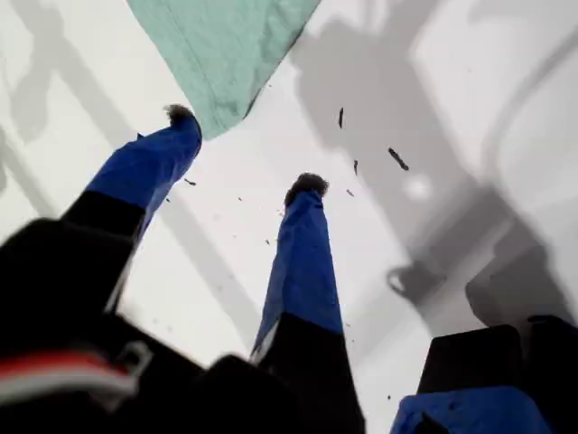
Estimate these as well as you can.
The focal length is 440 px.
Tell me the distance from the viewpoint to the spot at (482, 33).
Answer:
About 0.189 m.
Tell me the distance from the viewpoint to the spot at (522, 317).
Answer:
About 0.231 m.
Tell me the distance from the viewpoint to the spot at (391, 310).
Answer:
About 0.275 m.
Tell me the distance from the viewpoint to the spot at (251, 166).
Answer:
About 0.285 m.
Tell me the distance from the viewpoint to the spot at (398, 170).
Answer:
About 0.237 m.
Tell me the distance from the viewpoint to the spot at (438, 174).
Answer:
About 0.227 m.
